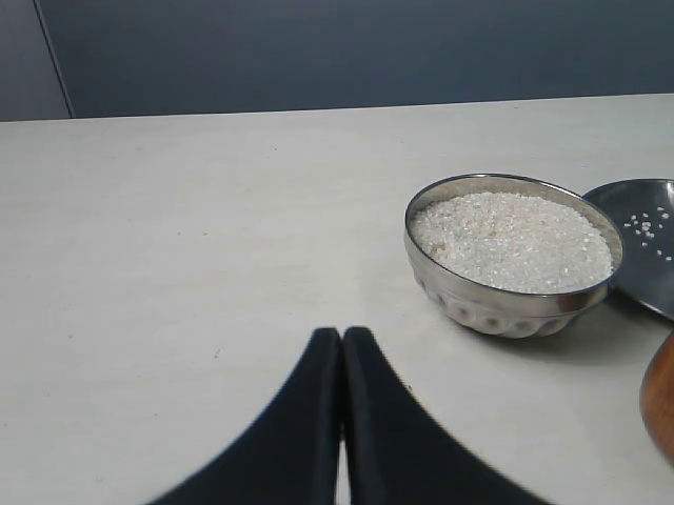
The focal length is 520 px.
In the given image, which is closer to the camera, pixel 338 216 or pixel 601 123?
pixel 338 216

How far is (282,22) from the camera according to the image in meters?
0.78

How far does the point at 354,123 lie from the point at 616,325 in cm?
36.2

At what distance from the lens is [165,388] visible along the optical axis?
0.30 metres

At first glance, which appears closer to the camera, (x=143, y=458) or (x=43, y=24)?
(x=143, y=458)

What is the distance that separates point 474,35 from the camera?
2.659 feet

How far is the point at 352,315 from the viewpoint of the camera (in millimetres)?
353

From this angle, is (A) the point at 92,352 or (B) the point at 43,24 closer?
(A) the point at 92,352

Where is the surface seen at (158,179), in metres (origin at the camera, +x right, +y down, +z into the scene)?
(-0.170, -0.048, 0.501)

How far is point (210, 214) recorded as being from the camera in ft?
1.49

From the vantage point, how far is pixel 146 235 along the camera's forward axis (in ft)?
1.40

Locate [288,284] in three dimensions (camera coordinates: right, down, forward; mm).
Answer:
(-34, 41, 379)

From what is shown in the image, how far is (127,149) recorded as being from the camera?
0.55m

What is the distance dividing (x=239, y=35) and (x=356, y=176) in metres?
0.41

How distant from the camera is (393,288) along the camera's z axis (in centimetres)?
37.5

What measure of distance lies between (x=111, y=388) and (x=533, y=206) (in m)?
0.30

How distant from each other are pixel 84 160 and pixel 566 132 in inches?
20.47
